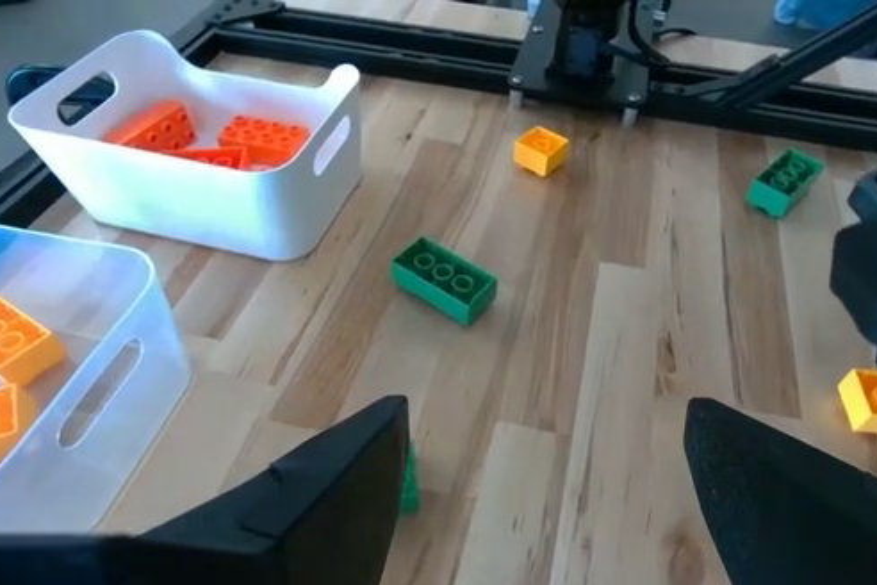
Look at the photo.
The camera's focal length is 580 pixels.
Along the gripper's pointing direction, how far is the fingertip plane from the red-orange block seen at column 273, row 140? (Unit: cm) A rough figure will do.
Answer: 38
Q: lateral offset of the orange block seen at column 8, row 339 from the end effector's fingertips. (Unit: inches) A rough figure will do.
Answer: left: 12
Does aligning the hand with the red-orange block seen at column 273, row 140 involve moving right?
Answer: Nope
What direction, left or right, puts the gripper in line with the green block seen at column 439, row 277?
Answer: left
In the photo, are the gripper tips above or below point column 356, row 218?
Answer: Below
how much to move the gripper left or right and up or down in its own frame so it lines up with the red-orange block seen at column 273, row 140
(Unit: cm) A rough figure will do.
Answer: left: 19, then up: 4
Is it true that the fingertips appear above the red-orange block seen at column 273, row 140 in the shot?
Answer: Nope
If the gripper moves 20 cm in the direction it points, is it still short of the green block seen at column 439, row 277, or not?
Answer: Yep
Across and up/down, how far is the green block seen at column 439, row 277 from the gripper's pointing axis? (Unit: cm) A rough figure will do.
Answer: left: 5, then down: 4
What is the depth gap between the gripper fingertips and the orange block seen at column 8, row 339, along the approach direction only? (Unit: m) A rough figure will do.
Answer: 0.20
